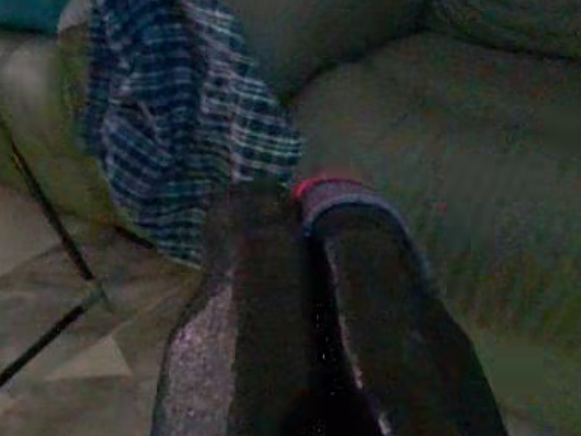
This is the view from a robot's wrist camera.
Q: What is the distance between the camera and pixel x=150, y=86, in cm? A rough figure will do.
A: roughly 49 centimeters
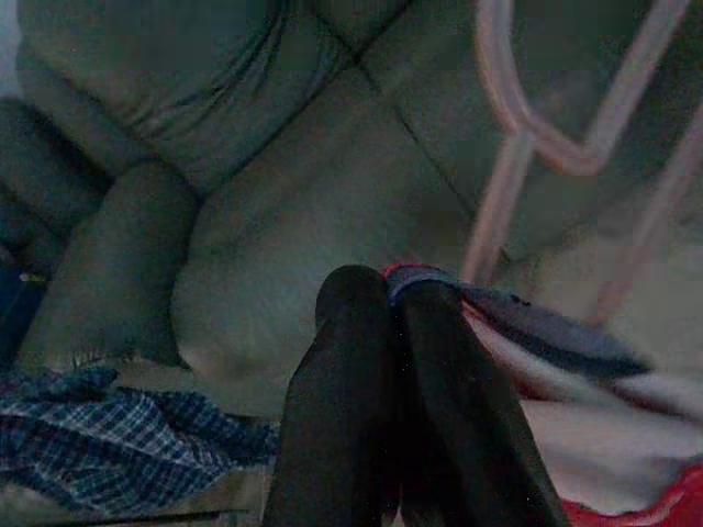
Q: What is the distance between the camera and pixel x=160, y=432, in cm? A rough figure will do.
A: roughly 45 centimeters
